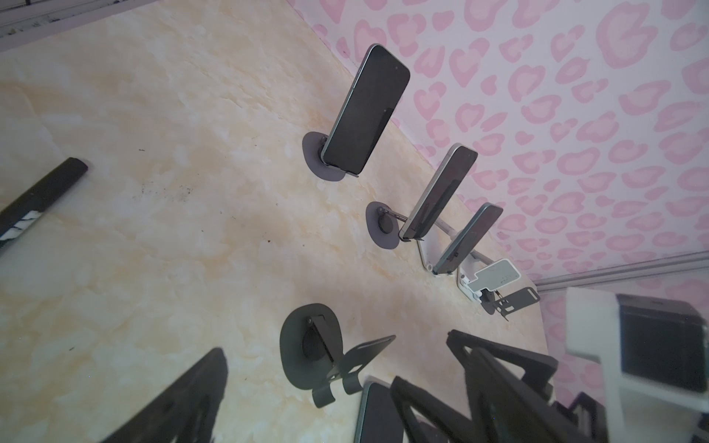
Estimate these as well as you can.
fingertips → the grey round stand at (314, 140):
13.9in
